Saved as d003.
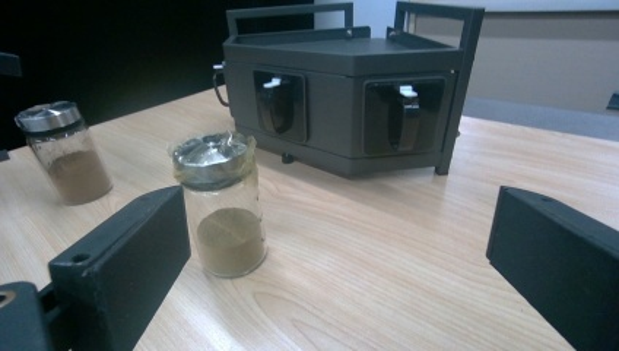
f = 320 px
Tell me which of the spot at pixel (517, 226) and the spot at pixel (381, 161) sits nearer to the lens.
spot at pixel (517, 226)
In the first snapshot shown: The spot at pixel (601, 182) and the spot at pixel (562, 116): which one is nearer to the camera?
spot at pixel (601, 182)
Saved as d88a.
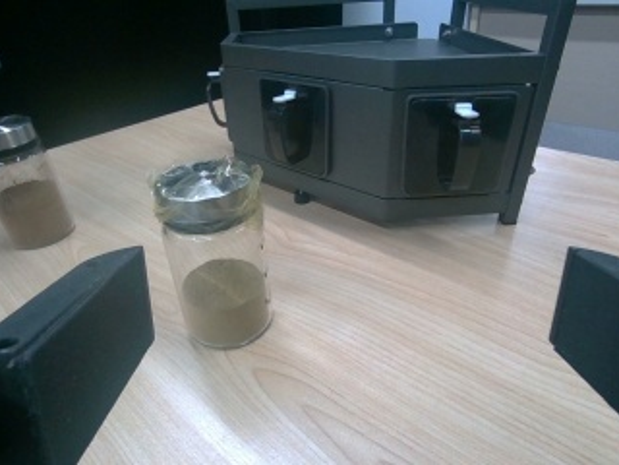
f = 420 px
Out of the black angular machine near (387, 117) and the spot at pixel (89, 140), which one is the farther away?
spot at pixel (89, 140)
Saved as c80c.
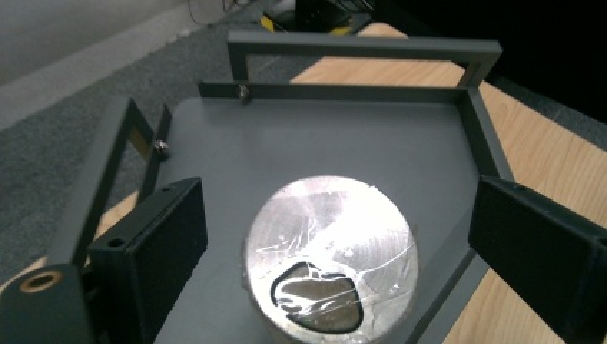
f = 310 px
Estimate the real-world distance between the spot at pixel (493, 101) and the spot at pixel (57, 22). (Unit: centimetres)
181.4
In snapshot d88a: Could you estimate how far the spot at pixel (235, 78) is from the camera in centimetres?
45.9
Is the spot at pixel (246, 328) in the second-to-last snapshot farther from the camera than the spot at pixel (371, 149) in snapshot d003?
no
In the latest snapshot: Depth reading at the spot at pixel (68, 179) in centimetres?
126.2
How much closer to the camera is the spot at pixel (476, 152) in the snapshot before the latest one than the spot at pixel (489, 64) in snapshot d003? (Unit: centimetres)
115.6
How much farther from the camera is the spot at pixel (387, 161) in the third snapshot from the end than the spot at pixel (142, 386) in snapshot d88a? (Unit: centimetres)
12.6
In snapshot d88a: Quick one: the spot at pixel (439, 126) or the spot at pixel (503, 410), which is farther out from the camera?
spot at pixel (439, 126)
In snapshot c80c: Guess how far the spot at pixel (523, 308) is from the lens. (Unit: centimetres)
38.1
